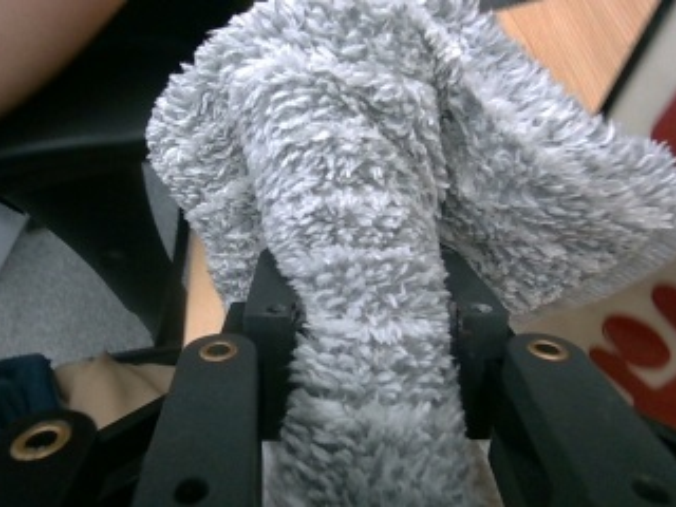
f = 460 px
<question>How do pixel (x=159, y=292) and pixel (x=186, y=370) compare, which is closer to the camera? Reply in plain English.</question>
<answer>Of pixel (x=159, y=292) and pixel (x=186, y=370), the one in front from the camera's view is pixel (x=186, y=370).</answer>
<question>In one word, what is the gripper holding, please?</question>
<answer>Cloth</answer>
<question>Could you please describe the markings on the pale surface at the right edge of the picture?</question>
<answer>It has rounded red shapes on a pale background.</answer>
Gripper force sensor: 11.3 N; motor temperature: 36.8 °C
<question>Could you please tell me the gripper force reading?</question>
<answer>It is 11.3 N.</answer>
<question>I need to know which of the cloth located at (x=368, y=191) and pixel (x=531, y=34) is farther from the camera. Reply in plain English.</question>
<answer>Of the cloth located at (x=368, y=191) and pixel (x=531, y=34), the camera is farther from pixel (x=531, y=34).</answer>
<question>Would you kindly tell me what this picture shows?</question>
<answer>A black gripper is holding a fluffy grey cloth, with a wooden surface, a black chair-like object and a grey floor partly visible behind it.</answer>
